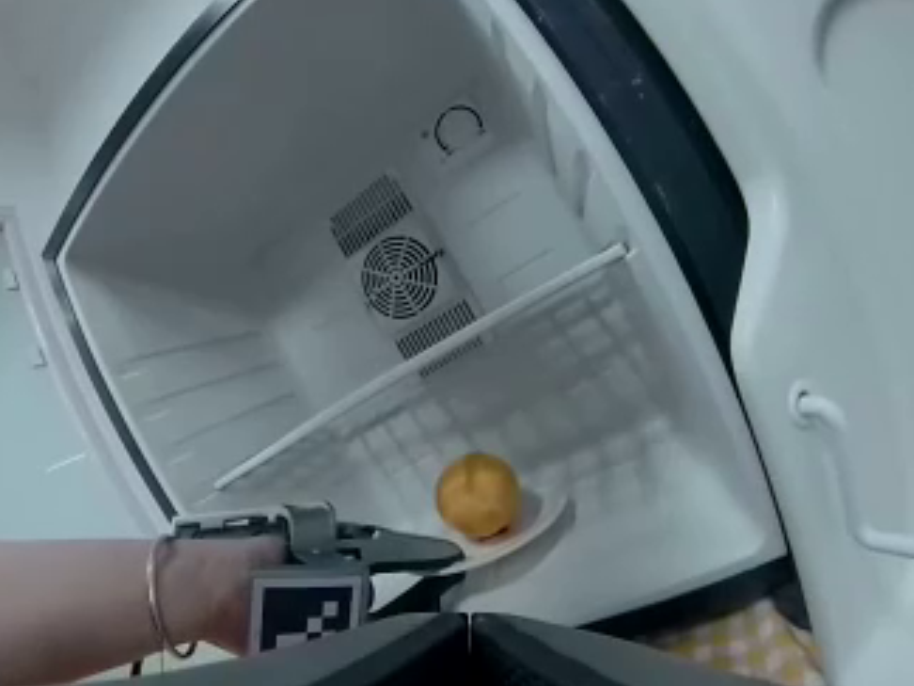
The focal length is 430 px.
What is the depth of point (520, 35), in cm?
15.5
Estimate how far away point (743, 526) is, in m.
0.211
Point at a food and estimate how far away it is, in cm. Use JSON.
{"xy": [475, 495], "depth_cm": 34.8}
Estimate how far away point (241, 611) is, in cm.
18.9
